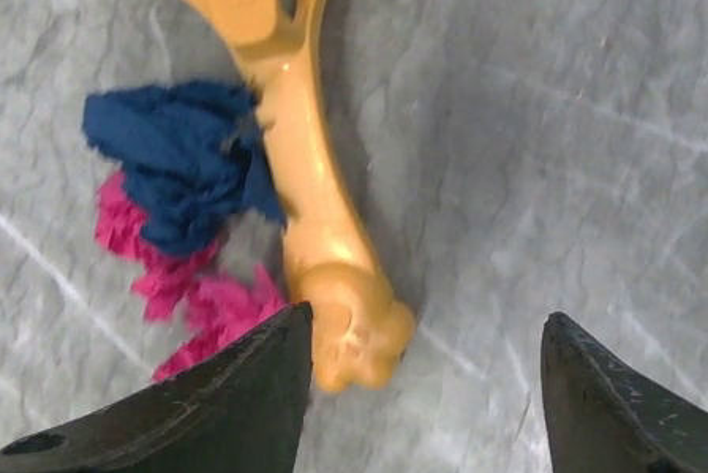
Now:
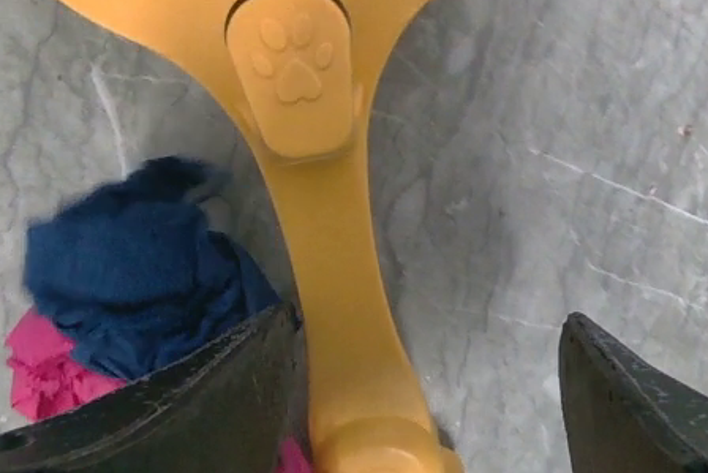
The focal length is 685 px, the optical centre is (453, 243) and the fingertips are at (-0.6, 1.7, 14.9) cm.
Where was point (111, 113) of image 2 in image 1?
[162, 43]
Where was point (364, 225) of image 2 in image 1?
[311, 102]
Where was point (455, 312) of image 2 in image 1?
[413, 193]
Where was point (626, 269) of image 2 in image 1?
[560, 161]
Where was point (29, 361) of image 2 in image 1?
[107, 203]
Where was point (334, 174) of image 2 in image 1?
[288, 69]
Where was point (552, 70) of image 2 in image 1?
out of view
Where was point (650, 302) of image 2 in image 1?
[584, 191]
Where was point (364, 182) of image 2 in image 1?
[313, 77]
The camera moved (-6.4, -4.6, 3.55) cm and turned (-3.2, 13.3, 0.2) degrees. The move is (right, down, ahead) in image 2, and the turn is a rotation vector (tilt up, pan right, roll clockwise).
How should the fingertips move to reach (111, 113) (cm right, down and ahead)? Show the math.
Same point in image 1: (162, 43)
Lens distortion: small
Without the rotation = (162, 43) rotated by (3.2, -13.3, -0.2) degrees = (-60, -30)
Parallax in x = -60 - 111 = -171 px
Pixels from centre = -60 - 453 = -513 px
Depth = (focal length * move right - pixels from centre * move ahead) / parallax = (685 * (-6.4) - (-513) * 3.55) / (-171) = (-4384 - (-1821.15)) / (-171) = -2562.85 / (-171) = 15.0 cm
Right of the camera = (x - centre x) * depth / focal length = (111 - 453) * 15.0 / 685 = -7.5 cm
Down from the camera = (y - centre y) * depth / focal length = (113 - 243) * 15.0 / 685 = -2.8 cm
From the fingertips = (right, down, depth) - fingertips = (-7.5, -2.8, 15.0) - (-0.6, 1.7, 14.9) = (-6.9, -4.5, 0.1) cm
Would closing now pinch that exact spot? no
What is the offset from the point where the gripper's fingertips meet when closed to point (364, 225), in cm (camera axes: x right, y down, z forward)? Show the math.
Same point in image 1: (311, 102)
Lens distortion: small
Without the rotation = (311, 102) rotated by (3.2, -13.3, -0.2) degrees = (129, 49)
Parallax in x = 129 - 364 = -235 px
Pixels from centre = 129 - 453 = -324 px
Depth = (focal length * move right - pixels from centre * move ahead) / parallax = (685 * (-6.4) - (-324) * 3.55) / (-235) = (-4384 - (-1150.2)) / (-235) = -3233.8 / (-235) = 13.8 cm
Right of the camera = (x - centre x) * depth / focal length = (364 - 453) * 13.8 / 685 = -1.8 cm
Down from the camera = (y - centre y) * depth / focal length = (225 - 243) * 13.8 / 685 = -0.4 cm
From the fingertips = (right, down, depth) - fingertips = (-1.8, -0.4, 13.8) - (-0.6, 1.7, 14.9) = (-1.2, -2.1, -1.1) cm
Would closing now pinch that exact spot? no
